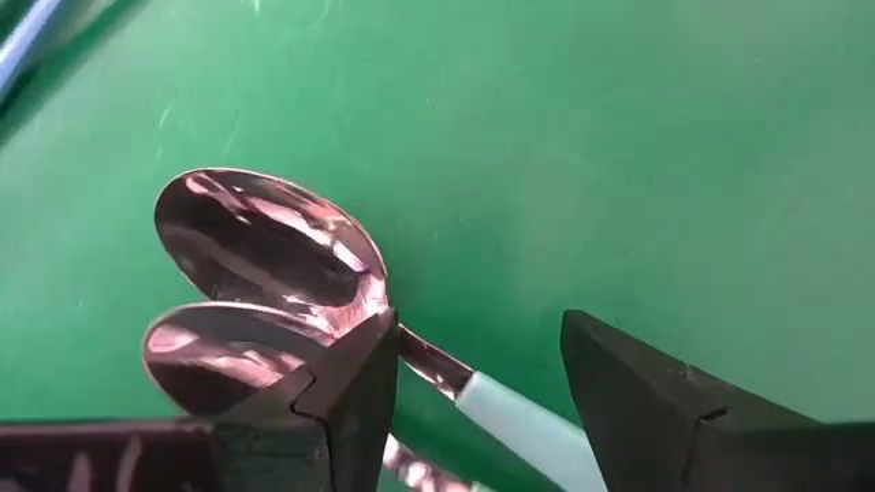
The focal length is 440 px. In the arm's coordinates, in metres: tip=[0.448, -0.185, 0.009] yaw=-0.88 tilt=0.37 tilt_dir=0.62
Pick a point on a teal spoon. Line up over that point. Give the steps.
Teal spoon: at (513, 420)
Going straight down, the gripper lands at: (478, 322)
Error right in the image ≈ 0.008 m
Error up in the image ≈ -0.023 m
Image right, in the arm's axes = (cos(yaw), sin(yaw)) = (cos(-0.88), sin(-0.88)) = (0.637, -0.771)
Image up, in the arm's axes = (-sin(yaw), cos(yaw)) = (0.771, 0.637)
Move = error right × image right + error up × image up = 0.008 × (0.637, -0.771) + (-0.023) × (0.771, 0.637) = (-0.013, -0.021) m
Target = tip + move = (0.448, -0.185) + (-0.013, -0.021) = (0.435, -0.206) m
Length of the move = √((-0.013)² + (-0.021)²) = 0.025 m
Lined up before the move (within 0.02 m)? 0.025 ≥ 0.02, so no
